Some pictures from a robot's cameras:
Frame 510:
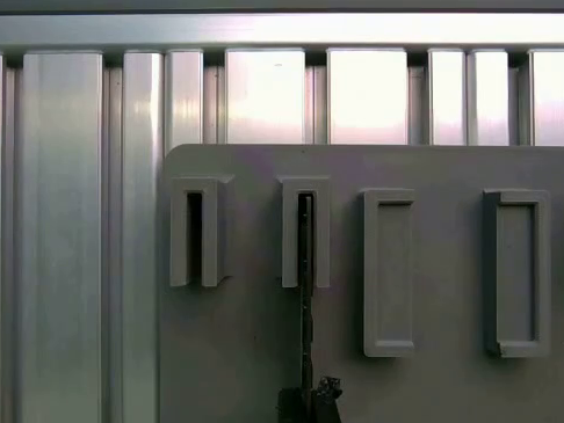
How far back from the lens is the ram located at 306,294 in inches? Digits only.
6.2
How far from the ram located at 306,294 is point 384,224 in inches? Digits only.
1.4
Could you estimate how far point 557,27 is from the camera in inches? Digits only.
7.1
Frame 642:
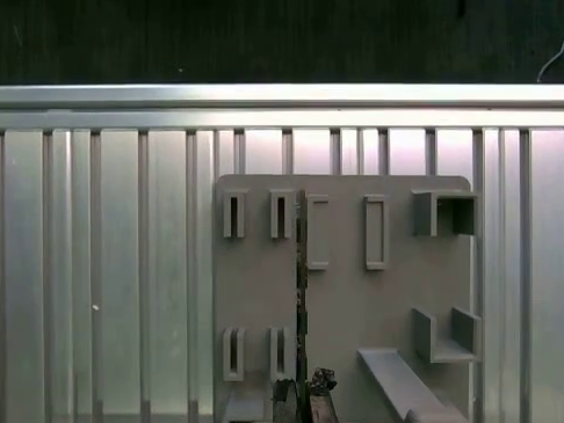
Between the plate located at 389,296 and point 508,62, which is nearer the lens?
plate located at 389,296
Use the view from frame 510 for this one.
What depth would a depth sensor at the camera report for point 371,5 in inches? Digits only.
7.0
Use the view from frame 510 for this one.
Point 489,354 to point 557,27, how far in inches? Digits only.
5.1
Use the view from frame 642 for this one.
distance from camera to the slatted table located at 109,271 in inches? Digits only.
14.7
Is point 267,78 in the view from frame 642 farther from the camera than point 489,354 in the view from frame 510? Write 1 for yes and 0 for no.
1
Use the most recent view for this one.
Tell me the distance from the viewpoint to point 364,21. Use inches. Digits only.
46.9
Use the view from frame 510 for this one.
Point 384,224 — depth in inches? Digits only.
6.4
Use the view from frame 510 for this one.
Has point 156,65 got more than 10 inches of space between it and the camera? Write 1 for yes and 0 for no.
0
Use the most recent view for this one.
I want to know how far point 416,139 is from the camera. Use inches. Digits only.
15.0
